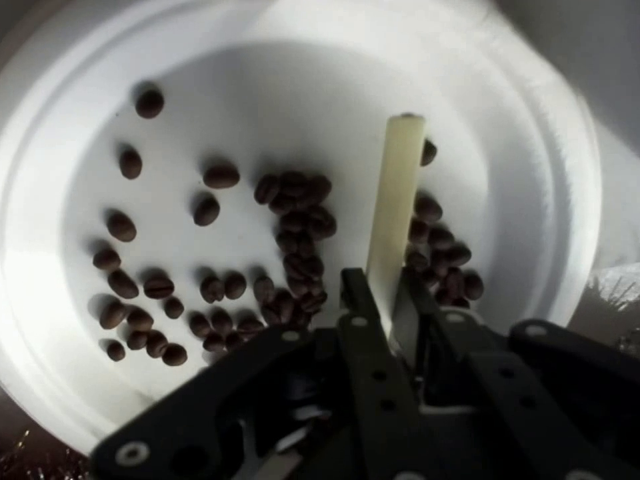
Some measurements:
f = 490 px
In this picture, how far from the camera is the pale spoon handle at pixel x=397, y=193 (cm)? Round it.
15
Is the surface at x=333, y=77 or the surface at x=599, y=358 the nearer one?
surface at x=599, y=358
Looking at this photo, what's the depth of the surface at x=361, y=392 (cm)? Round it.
9
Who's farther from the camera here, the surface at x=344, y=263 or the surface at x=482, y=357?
surface at x=344, y=263
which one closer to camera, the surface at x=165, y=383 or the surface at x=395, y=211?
surface at x=395, y=211
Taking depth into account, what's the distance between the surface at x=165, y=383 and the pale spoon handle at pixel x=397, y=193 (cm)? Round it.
12
